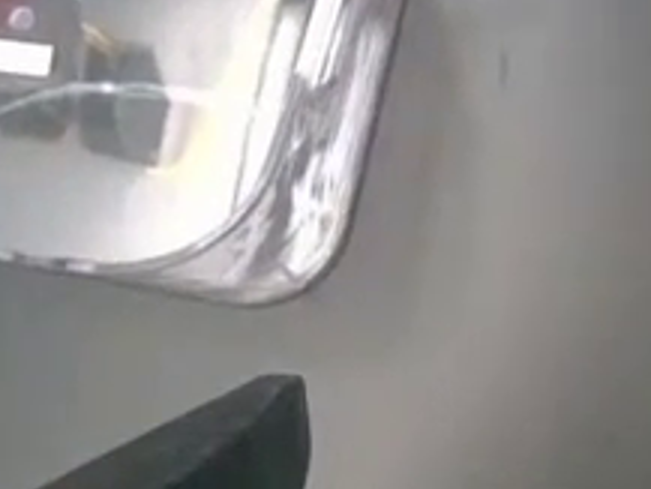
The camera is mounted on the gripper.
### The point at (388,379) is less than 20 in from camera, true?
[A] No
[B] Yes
B

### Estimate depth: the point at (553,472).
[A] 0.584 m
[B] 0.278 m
B

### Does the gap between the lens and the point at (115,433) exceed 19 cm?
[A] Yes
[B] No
A

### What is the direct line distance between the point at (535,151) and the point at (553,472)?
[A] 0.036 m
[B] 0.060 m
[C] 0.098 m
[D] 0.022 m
C

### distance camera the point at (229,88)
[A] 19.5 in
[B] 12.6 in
B

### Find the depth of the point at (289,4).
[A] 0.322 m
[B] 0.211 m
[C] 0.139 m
A

